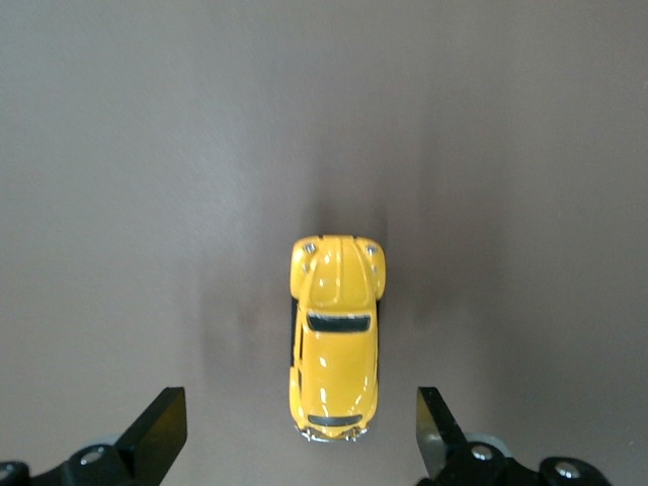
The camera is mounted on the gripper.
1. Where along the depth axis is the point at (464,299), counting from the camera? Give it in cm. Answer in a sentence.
It's 20.9 cm away.
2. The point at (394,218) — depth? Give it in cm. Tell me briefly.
20.2 cm from the camera.
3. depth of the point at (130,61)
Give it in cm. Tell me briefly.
18.7 cm from the camera.
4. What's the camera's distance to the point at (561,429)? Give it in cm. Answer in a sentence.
The depth is 22.0 cm.
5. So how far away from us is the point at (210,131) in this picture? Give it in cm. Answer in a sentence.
The depth is 19.2 cm.
